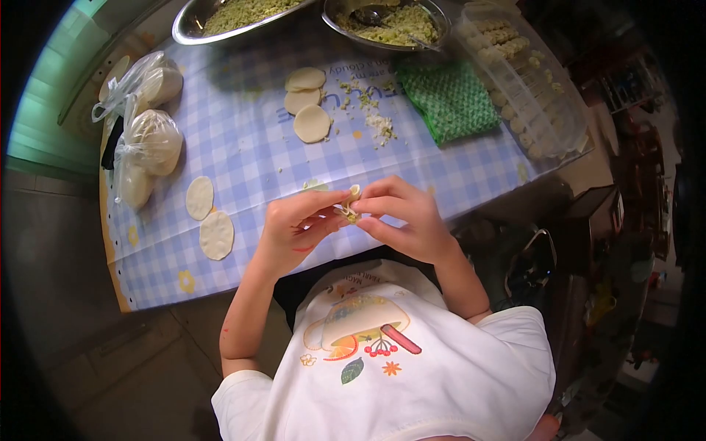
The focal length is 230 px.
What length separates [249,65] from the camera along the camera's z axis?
278 millimetres

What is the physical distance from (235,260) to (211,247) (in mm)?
41

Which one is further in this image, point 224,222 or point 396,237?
point 224,222

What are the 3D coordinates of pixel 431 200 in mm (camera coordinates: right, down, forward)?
(73, -11, 189)

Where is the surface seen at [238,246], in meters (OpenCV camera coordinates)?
(-0.140, 0.042, 0.263)

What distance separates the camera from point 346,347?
0.726ft

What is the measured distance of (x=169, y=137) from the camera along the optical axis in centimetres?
24.0

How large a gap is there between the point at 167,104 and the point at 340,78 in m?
0.31

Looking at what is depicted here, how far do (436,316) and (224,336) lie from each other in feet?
0.83

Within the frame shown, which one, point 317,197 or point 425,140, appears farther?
point 425,140

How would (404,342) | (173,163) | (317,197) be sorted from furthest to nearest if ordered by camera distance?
1. (173,163)
2. (404,342)
3. (317,197)

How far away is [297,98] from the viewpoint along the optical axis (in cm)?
26.9

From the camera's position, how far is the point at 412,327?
0.723ft

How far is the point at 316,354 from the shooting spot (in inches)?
8.49

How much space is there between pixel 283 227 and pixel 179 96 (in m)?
0.34

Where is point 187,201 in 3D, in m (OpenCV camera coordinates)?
(-0.228, -0.017, 0.263)

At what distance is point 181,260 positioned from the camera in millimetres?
260

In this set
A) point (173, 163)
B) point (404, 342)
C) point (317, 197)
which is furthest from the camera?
point (173, 163)

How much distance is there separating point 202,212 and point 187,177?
0.199 ft

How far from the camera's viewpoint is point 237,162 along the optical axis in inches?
10.62

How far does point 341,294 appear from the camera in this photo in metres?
0.32

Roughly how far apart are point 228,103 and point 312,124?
14.3cm
